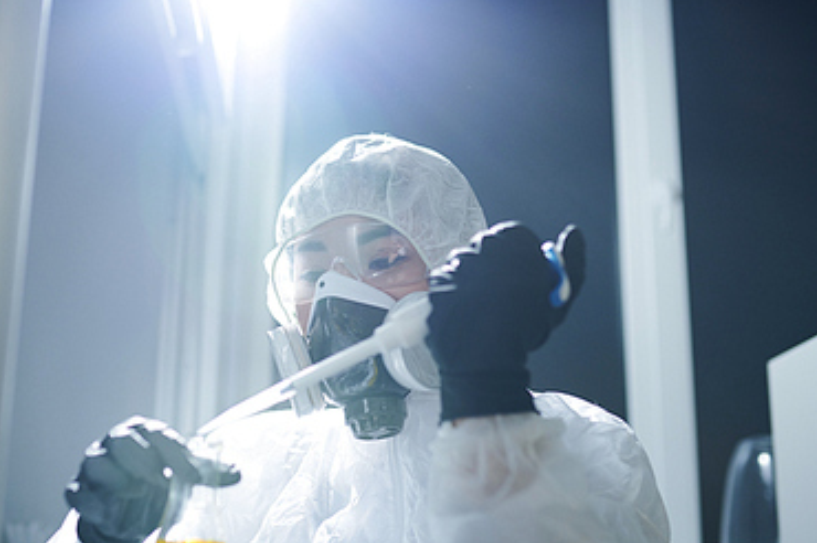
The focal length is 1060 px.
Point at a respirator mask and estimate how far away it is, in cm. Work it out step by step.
Position in the image: (365, 378)
Edge pixels: (314, 292), (402, 424)
Size in pixels = √((402 - 314)² + (424 - 292)²) = 159 px
Physical size ≈ 11.2 cm
Depth = focal length · physical size / size in pixels = 1060 · 11.2 / 159 = 74.7 cm
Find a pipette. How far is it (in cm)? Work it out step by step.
Position in the image: (376, 343)
Edge pixels: (199, 431), (575, 228)
Size in pixels = √((575 - 199)² + (431 - 228)²) = 427 px
Physical size ≈ 24.4 cm
Depth = focal length · physical size / size in pixels = 1060 · 24.4 / 427 = 60.6 cm
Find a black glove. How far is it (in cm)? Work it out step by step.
Position in the image: (497, 316)
Edge pixels: (447, 420), (535, 235)
Size in pixels = √((535 - 447)² + (420 - 235)²) = 205 px
Physical size ≈ 11.5 cm
Depth = focal length · physical size / size in pixels = 1060 · 11.5 / 205 = 59.5 cm
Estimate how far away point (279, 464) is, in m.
0.813
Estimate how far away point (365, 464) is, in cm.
76.8
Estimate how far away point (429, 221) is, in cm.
79.1
